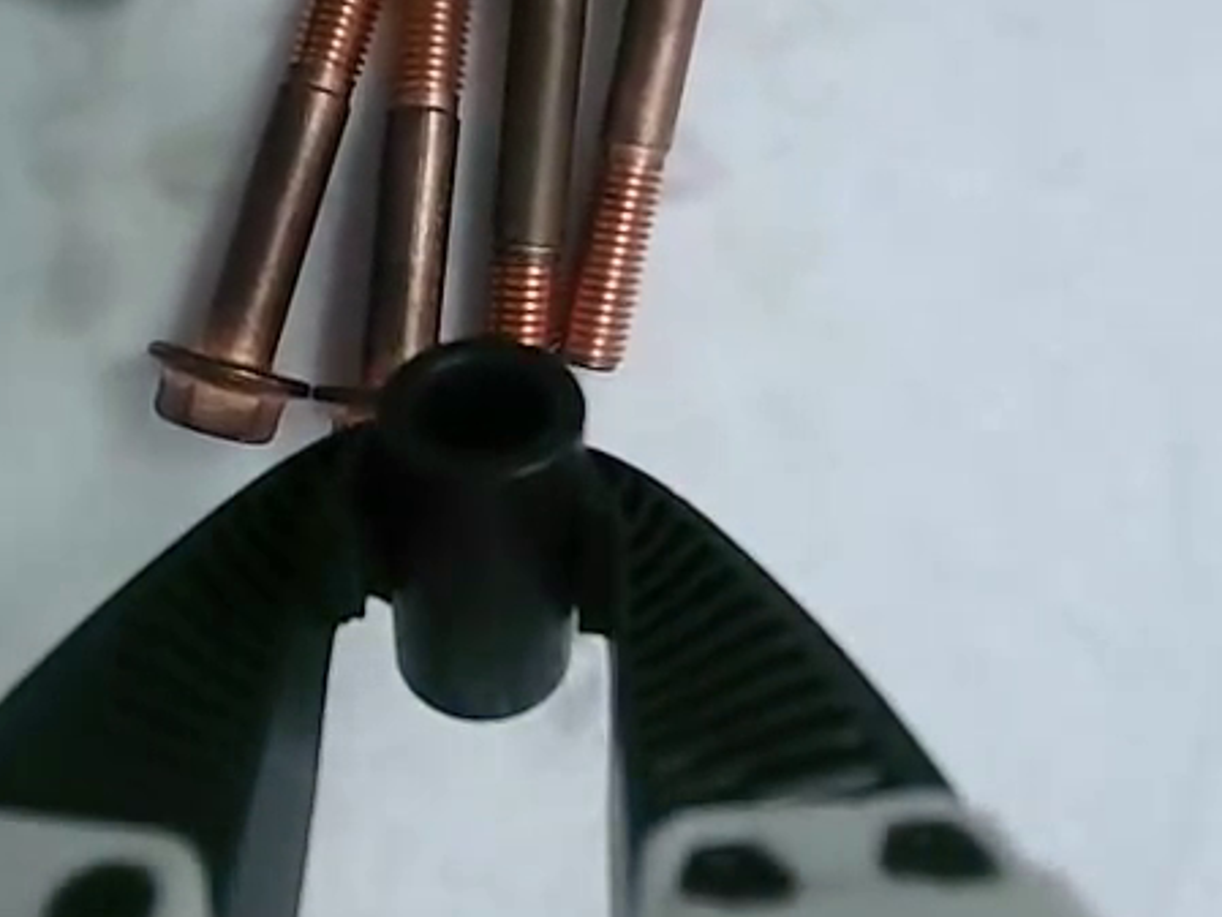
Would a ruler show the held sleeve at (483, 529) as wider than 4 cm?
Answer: No
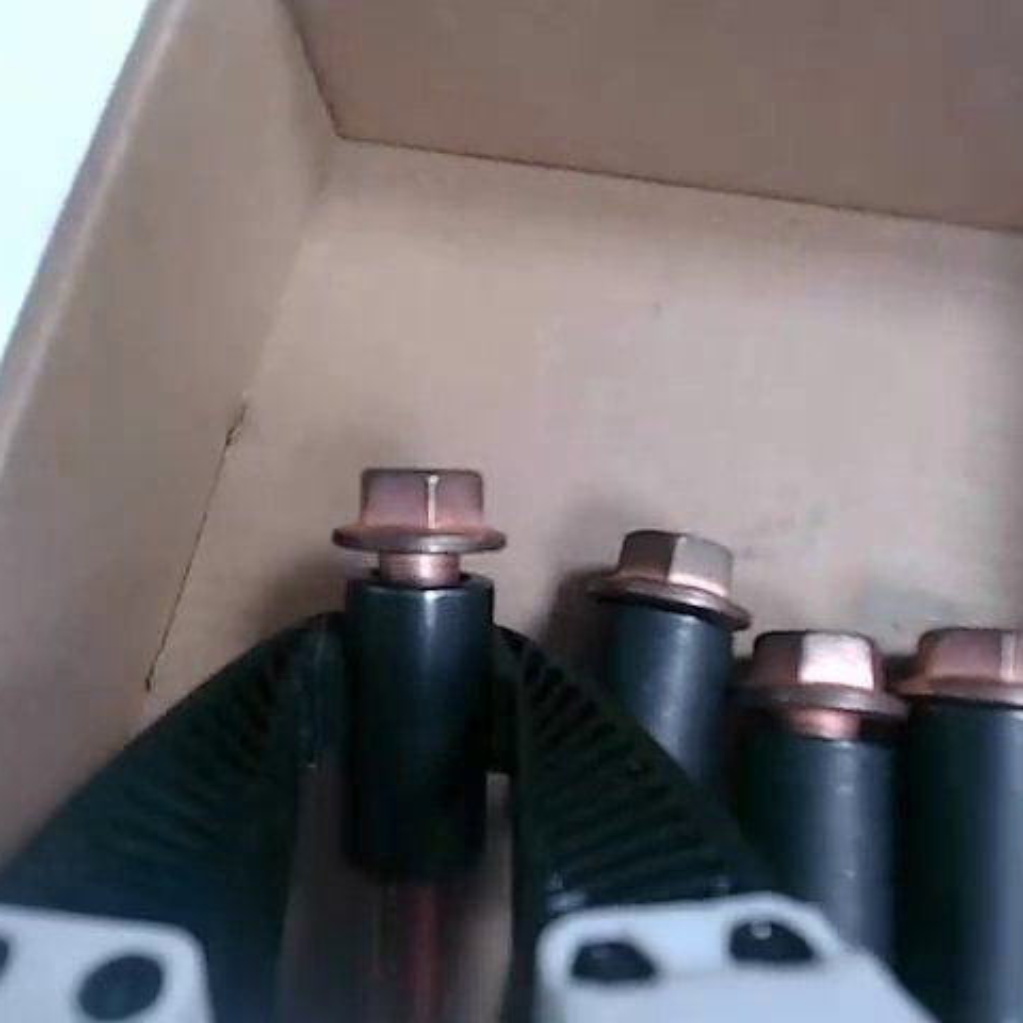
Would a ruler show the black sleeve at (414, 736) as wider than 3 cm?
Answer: No
